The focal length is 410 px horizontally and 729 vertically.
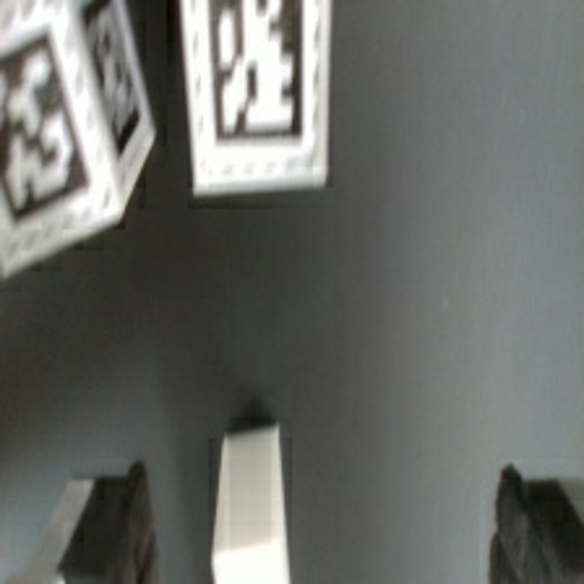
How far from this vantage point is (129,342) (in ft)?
0.461

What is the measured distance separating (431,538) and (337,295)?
0.079 metres

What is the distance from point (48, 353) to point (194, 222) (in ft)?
0.190

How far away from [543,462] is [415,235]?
83mm

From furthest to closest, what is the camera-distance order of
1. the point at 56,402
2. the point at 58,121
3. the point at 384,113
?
the point at 56,402 > the point at 384,113 > the point at 58,121

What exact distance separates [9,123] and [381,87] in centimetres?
9.5

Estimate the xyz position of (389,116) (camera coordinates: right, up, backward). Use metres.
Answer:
(0.028, 0.029, -0.125)

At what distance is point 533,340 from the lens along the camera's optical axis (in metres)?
0.149

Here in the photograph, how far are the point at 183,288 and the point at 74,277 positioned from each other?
0.034 metres

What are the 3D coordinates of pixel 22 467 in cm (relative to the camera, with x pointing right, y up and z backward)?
(-10.1, -3.8, -15.2)

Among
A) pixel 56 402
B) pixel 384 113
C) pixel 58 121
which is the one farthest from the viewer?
pixel 56 402

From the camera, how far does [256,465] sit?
14.3 centimetres

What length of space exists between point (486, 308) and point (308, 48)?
0.298 feet

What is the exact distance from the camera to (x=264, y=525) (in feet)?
0.423

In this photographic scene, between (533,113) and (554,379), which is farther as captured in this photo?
(554,379)

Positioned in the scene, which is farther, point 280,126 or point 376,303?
point 376,303

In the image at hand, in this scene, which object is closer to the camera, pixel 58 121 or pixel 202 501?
pixel 58 121

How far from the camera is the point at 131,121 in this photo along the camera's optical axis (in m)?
0.109

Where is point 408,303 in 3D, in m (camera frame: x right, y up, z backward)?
(0.039, -0.003, -0.142)

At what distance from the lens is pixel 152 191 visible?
0.127 m

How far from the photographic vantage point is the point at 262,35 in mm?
88

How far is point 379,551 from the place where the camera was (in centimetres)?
17.4

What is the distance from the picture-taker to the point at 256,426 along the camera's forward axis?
15.3 cm
